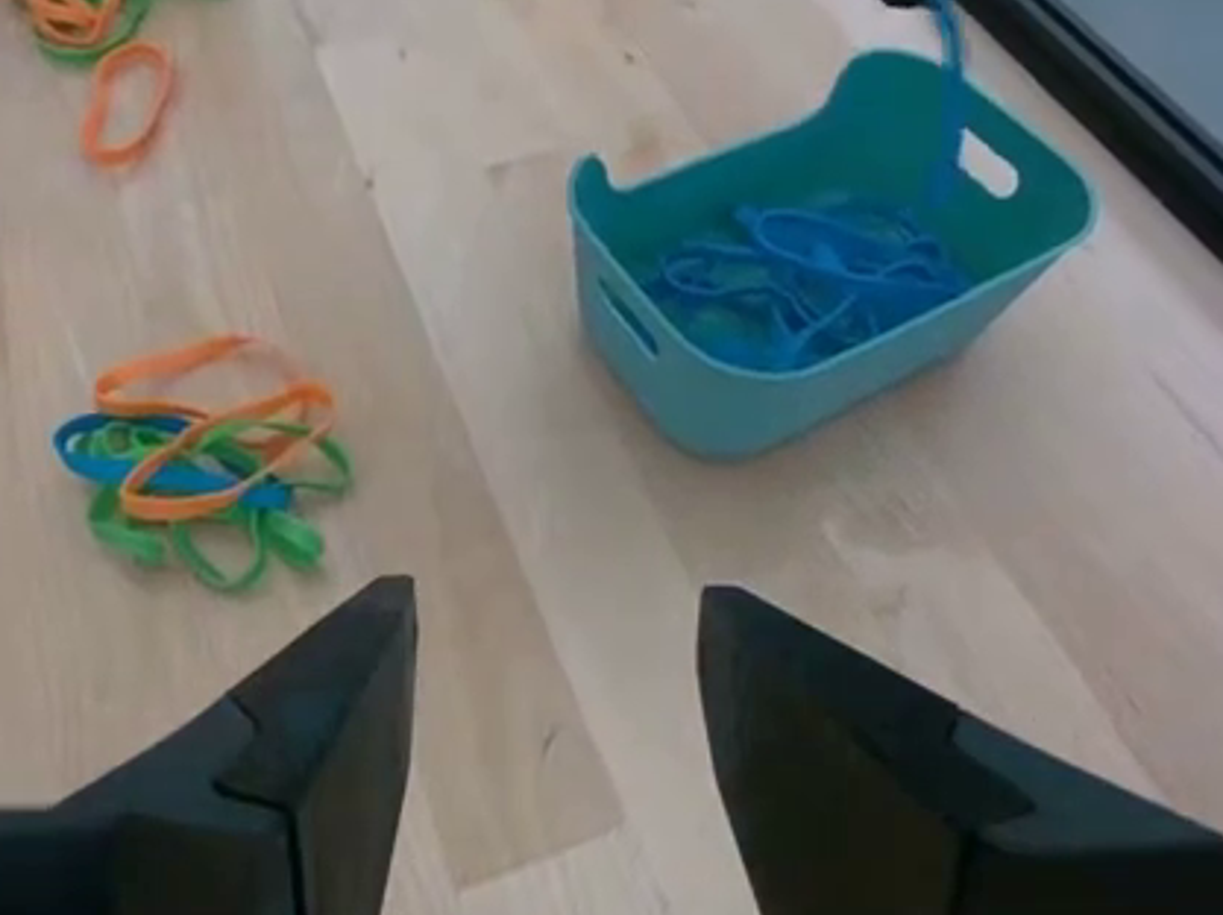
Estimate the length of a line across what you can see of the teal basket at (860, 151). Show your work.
Real size ~ 16.2 cm
Edges: (588, 337), (1063, 159)
Size in the image = sqrt((1063 - 588)**2 + (337 - 159)**2) = 507 px
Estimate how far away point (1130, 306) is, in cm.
34.9
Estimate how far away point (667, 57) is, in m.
0.423
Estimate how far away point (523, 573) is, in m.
0.288
